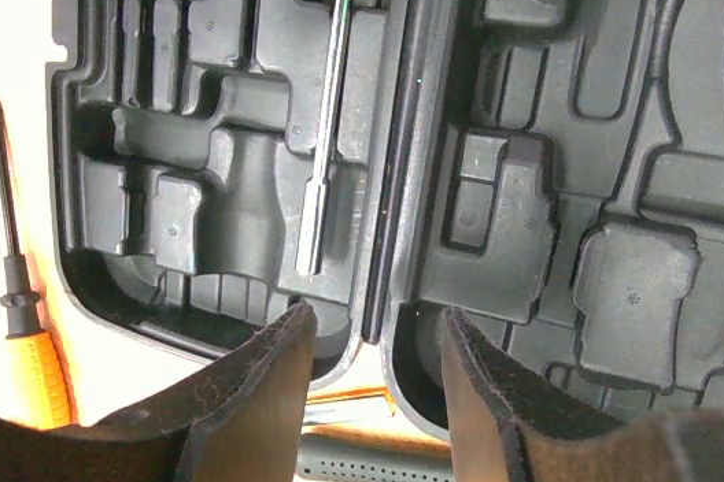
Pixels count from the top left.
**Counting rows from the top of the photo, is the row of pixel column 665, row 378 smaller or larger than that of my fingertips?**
larger

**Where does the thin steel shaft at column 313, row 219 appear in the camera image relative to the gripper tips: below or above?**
above

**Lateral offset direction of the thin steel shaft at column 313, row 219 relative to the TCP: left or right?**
left

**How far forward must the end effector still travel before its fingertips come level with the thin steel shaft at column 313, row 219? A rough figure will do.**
approx. 5 cm

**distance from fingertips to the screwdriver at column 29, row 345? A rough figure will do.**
approx. 23 cm

